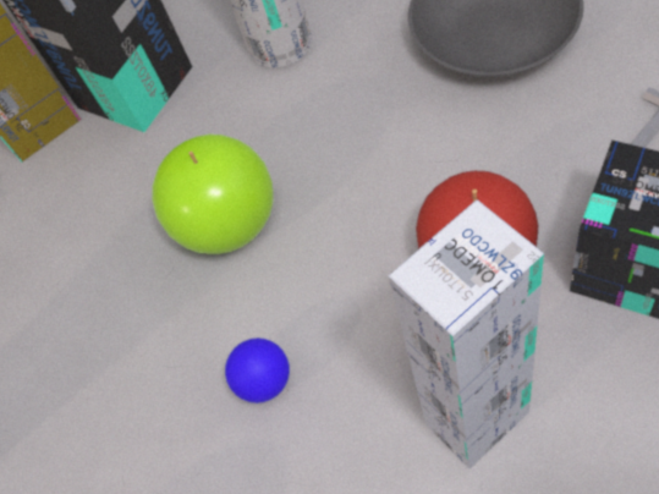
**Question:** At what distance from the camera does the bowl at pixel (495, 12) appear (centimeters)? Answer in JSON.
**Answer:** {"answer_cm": 63.7}

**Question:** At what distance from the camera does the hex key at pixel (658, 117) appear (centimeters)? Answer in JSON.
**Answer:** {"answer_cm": 55.7}

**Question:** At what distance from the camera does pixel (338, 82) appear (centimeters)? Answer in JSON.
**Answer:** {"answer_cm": 63.6}

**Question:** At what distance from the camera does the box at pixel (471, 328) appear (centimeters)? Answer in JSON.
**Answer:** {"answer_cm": 31.6}

